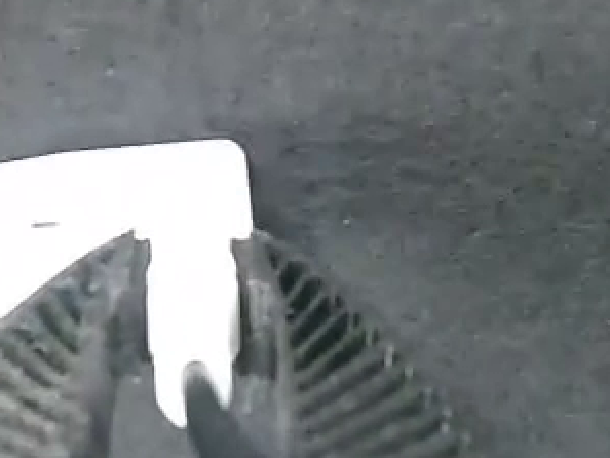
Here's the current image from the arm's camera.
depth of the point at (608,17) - 0.154 m
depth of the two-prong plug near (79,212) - 0.143 m
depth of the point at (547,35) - 0.155 m
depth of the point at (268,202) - 0.164 m
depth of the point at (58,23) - 0.157 m
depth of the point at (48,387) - 0.099 m
